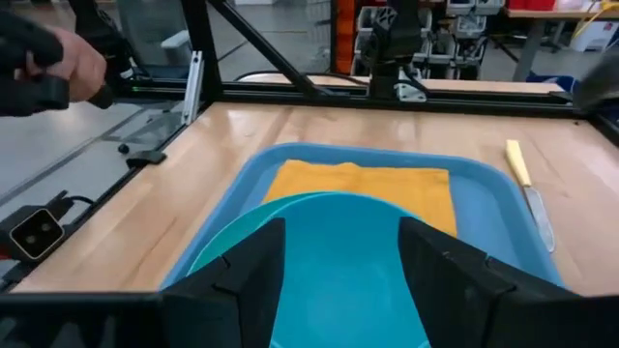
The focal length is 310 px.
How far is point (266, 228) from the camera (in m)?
0.094
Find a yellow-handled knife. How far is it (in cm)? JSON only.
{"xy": [515, 154], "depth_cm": 45.5}
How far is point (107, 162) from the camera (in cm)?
201.5
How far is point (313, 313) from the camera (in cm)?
25.0
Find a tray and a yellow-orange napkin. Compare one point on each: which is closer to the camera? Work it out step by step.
Tray: at (497, 228), depth ≈ 35.4 cm
Yellow-orange napkin: at (413, 188), depth ≈ 39.8 cm
Comparison: 35.4 < 39.8
Closer to the camera: tray
